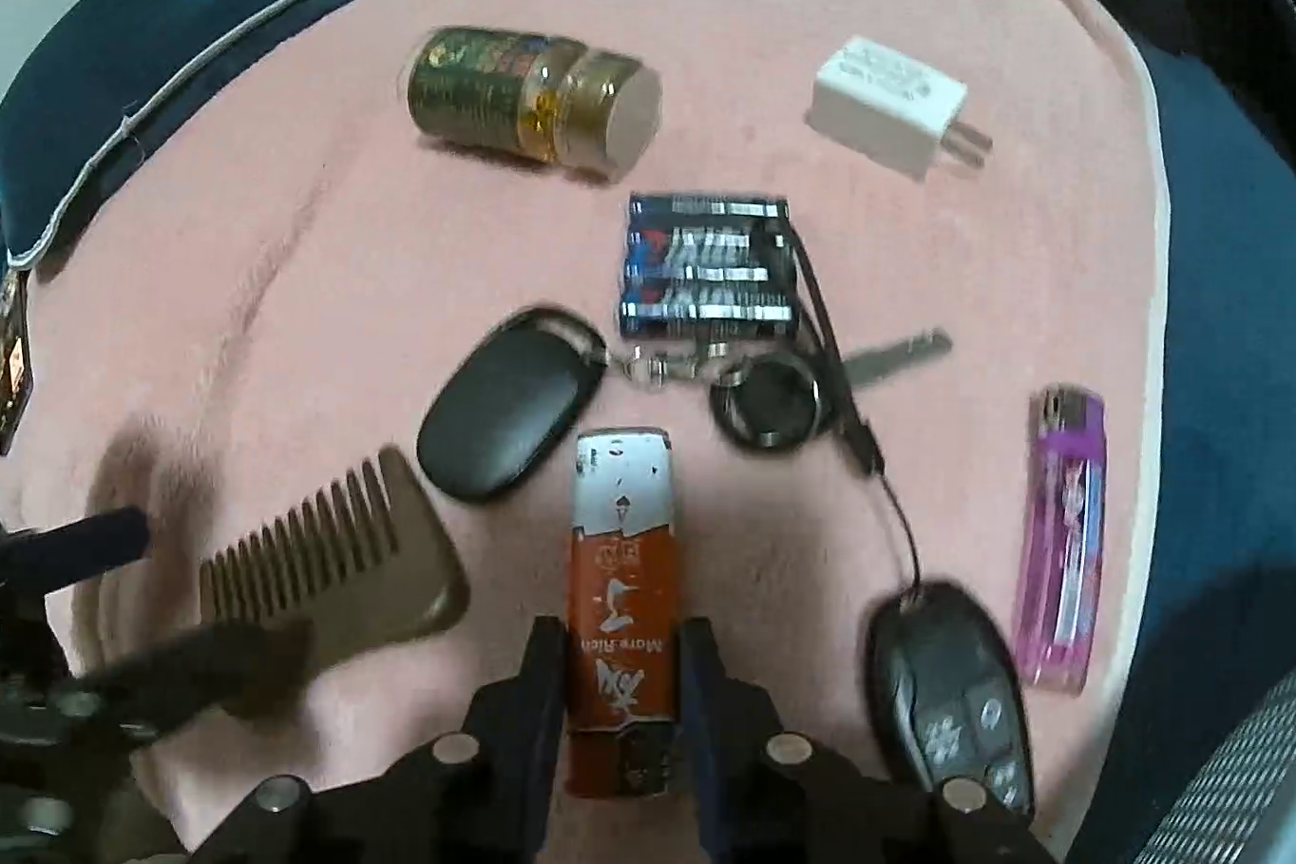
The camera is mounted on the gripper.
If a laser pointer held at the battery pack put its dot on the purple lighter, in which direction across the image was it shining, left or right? Right
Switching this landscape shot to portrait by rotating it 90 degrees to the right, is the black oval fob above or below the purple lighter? Above
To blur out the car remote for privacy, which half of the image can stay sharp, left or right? Left
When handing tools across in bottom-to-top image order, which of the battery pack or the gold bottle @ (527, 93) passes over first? The battery pack
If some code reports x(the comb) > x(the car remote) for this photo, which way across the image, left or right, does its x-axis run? Left
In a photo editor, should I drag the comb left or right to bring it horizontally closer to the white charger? Right
